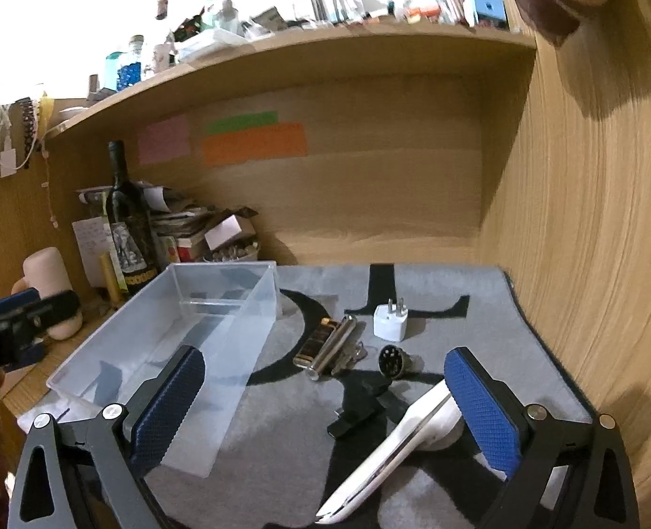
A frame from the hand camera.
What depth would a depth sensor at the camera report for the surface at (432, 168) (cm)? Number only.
47.6
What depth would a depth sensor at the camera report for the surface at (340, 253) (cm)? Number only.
56.3
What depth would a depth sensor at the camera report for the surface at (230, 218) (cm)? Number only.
49.3
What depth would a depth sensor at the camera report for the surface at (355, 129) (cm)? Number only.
47.0
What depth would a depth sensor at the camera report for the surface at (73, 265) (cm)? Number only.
43.6
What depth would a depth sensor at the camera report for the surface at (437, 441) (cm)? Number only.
18.9
